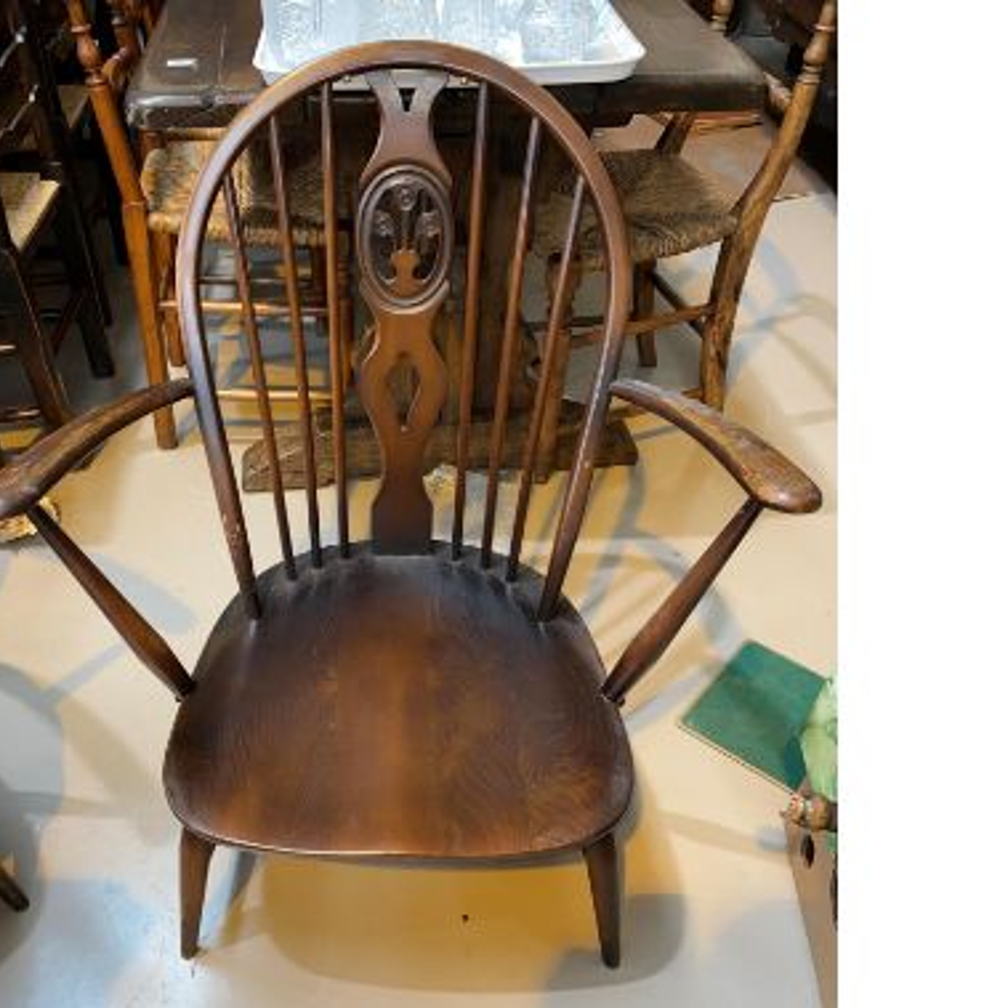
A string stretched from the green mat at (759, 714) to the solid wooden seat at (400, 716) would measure 74 cm.
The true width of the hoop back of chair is 50 cm.
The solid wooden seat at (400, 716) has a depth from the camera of 132 cm.
